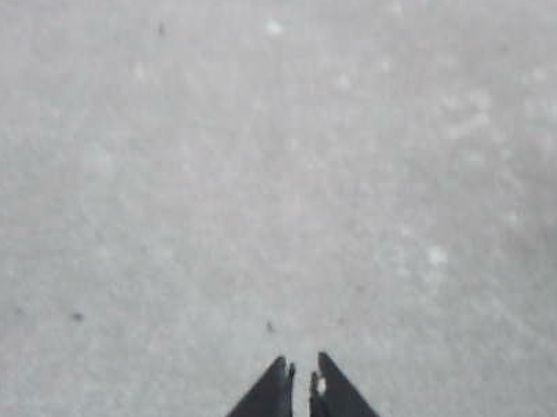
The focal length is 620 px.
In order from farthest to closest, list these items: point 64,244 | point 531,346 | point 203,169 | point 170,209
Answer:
point 203,169 → point 170,209 → point 64,244 → point 531,346

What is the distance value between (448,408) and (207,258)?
116 millimetres

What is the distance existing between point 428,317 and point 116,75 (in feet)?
0.804

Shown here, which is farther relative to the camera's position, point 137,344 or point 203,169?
point 203,169

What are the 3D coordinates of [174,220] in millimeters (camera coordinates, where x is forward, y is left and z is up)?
(290, 48, -6)

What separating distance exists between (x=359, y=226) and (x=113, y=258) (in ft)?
0.366

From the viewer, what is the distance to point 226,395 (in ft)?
0.719

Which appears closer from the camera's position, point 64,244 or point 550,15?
point 64,244

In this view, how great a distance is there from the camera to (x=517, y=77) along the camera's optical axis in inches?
16.38

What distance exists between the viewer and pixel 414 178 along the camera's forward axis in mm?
325

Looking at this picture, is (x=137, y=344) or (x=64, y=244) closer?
(x=137, y=344)

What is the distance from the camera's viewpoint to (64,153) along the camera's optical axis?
1.065 feet

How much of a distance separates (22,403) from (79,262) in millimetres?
68

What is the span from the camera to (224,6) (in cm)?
47.9

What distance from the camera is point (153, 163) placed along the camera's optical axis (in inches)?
12.70

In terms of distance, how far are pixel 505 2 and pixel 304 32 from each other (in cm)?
18.5

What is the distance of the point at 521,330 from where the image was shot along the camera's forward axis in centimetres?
24.9

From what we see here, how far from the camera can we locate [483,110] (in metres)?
0.381

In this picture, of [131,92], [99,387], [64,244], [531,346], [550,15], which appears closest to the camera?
[99,387]

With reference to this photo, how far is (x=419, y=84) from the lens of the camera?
15.84 inches

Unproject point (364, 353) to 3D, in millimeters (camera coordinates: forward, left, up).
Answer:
(236, -33, -55)

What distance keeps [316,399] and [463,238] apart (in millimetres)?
201

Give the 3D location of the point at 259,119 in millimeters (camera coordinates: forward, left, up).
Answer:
(361, 11, 51)
